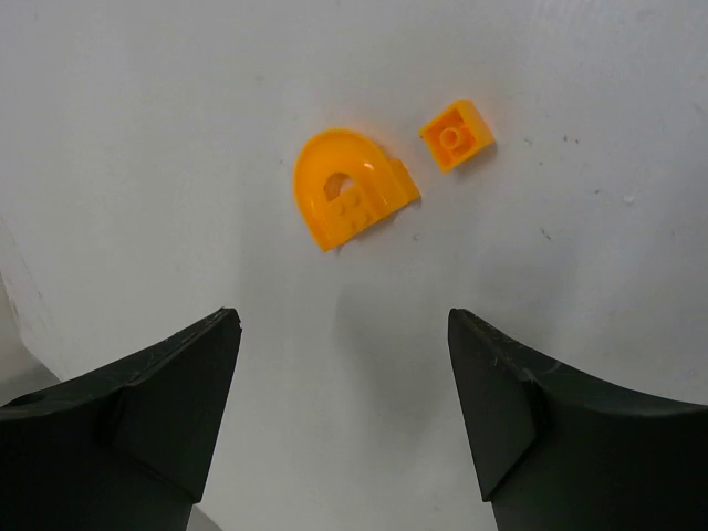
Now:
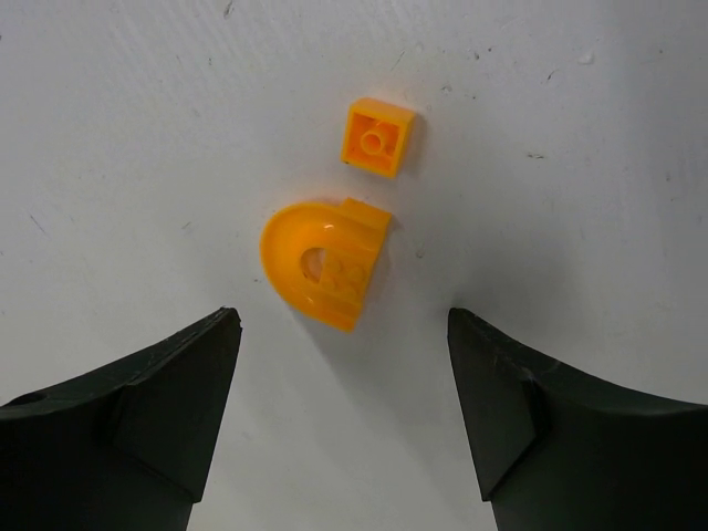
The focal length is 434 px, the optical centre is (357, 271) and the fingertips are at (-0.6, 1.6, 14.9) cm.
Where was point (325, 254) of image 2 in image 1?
[350, 185]
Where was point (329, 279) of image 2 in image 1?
[339, 205]
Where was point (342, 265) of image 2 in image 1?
[358, 202]
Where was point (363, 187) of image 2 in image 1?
[415, 161]
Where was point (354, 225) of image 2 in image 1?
[388, 180]
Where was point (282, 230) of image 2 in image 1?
[333, 143]
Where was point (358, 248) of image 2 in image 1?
[379, 198]
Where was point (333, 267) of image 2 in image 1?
[349, 199]
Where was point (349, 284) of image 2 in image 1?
[351, 220]
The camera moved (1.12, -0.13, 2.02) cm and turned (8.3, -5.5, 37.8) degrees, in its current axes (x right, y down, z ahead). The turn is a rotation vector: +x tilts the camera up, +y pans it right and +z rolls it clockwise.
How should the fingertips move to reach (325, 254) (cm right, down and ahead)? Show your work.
In image 1: (350, 185)
Lens distortion: small
Without the rotation = (350, 185) rotated by (-8.3, 5.5, -37.8) degrees = (358, 253)
Disparity in x = 358 - 325 = 33 px
Pixels from centre = 358 - 357 = 1 px
Depth = (focal length · move right - pixels from centre · move ahead) / disparity = (434 · 1.12 - 1 · 2.02) / 33 = (486.08 - 2.02) / 33 = 484.06 / 33 = 14.7 cm
Right of the camera = (x - centre x) · depth / focal length = (325 - 357) · 14.7 / 434 = -1.1 cm
Down from the camera = (y - centre y) · depth / focal length = (254 - 271) · 14.7 / 434 = -0.6 cm
Offset = (right, down, depth) - fingertips = (-1.1, -0.6, 14.7) - (-0.6, 1.6, 14.9) = (-0.5, -2.2, -0.2) cm
Is that point where the fingertips would close? no
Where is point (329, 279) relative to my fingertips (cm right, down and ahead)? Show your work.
In image 1: (339, 205)
Lens distortion: small
Without the rotation = (339, 205) rotated by (-8.3, 5.5, -37.8) degrees = (361, 275)
Disparity in x = 361 - 329 = 32 px
Pixels from centre = 361 - 357 = 4 px
Depth = (focal length · move right - pixels from centre · move ahead) / disparity = (434 · 1.12 - 4 · 2.02) / 32 = (486.08 - 8.08) / 32 = 478 / 32 = 14.9 cm
Right of the camera = (x - centre x) · depth / focal length = (329 - 357) · 14.9 / 434 = -1.0 cm
Down from the camera = (y - centre y) · depth / focal length = (279 - 271) · 14.9 / 434 = 0.3 cm
Offset = (right, down, depth) - fingertips = (-1.0, 0.3, 14.9) - (-0.6, 1.6, 14.9) = (-0.4, -1.3, 0.0) cm
Is that point where the fingertips would close? maybe
